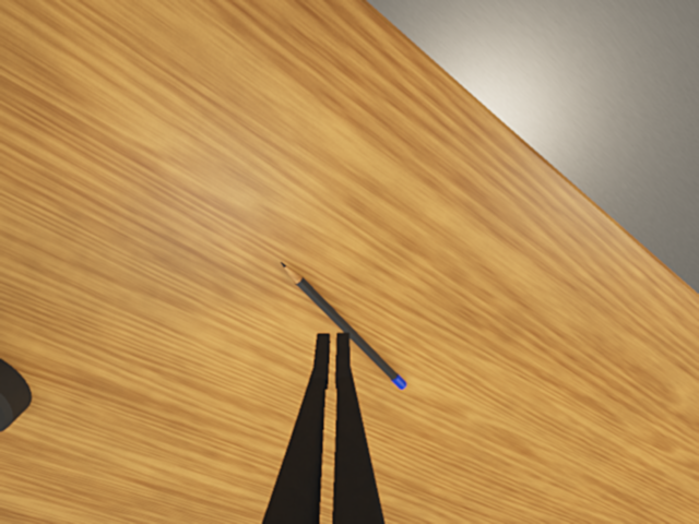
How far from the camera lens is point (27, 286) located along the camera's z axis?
21.1 cm

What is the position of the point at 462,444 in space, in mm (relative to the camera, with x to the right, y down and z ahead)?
(104, 169, 294)

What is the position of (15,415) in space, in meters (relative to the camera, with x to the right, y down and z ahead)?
(-0.263, 0.121, 0.252)

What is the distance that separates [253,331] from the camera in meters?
0.229

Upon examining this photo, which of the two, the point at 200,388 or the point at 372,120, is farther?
the point at 200,388

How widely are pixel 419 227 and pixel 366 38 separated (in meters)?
0.099

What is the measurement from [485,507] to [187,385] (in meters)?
0.338

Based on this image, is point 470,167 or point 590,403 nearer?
point 470,167

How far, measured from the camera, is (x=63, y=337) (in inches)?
9.15

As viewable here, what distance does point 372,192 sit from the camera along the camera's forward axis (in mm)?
181

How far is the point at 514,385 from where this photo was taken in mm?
256

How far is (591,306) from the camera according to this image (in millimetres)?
219

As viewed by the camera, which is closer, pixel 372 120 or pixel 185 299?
pixel 372 120

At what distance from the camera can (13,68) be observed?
0.152 metres

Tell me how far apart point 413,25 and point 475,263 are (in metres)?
0.778

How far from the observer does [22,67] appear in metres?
0.152

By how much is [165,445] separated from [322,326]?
20.7cm
